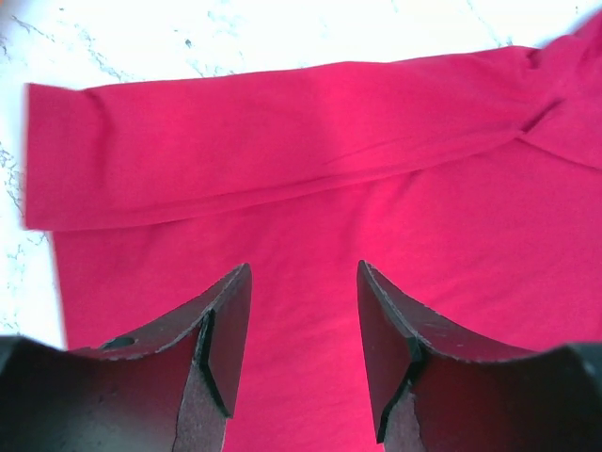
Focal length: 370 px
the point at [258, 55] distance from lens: 30 centimeters.
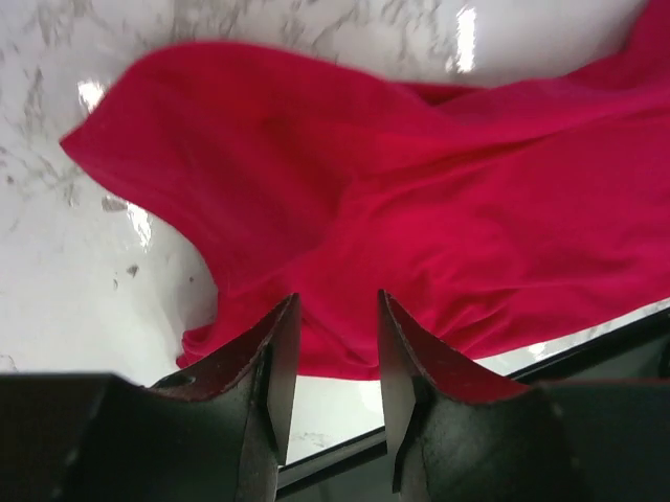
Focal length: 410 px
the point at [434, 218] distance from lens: 24 centimeters.
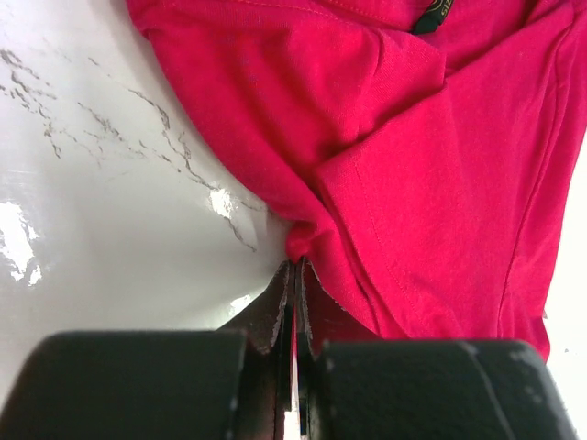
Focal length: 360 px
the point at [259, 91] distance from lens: 12 centimeters.
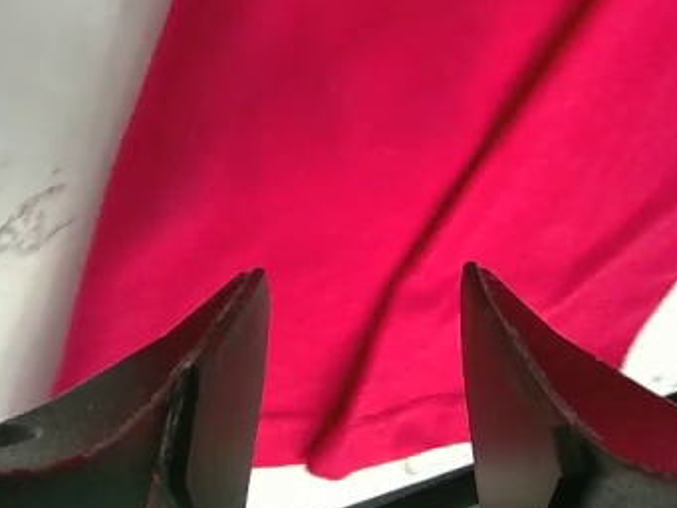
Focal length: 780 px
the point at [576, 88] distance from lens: 19 centimeters.
